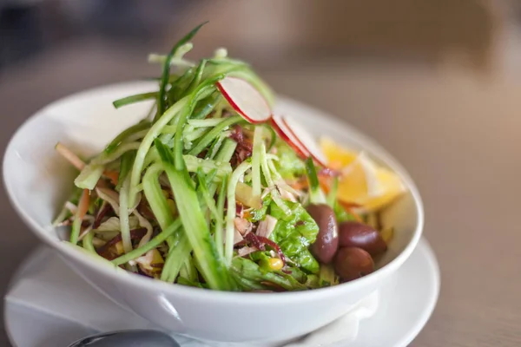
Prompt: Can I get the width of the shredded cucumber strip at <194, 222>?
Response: ~0.009 m.

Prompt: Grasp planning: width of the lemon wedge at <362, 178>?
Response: ~0.025 m.

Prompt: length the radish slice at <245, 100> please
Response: ~0.027 m.

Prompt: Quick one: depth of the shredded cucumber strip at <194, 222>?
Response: ~0.318 m.

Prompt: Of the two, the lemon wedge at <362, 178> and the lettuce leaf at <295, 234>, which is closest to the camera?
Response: The lettuce leaf.

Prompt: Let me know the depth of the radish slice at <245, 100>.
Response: ~0.367 m.

